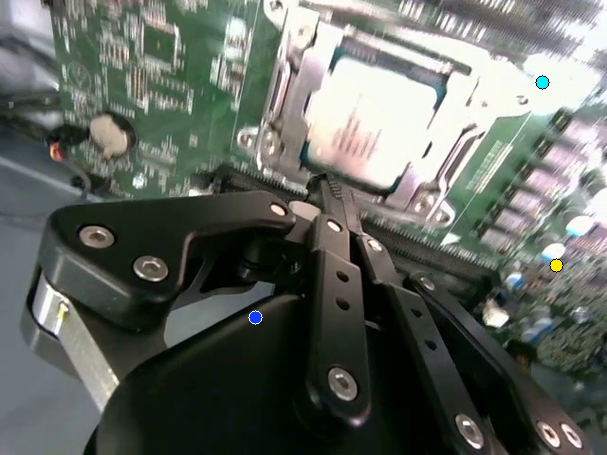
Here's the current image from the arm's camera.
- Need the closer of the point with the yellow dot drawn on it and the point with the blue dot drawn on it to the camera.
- the point with the blue dot drawn on it
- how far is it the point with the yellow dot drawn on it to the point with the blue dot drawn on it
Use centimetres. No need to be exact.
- 15 centimetres
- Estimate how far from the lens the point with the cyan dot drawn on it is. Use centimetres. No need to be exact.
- 13 centimetres
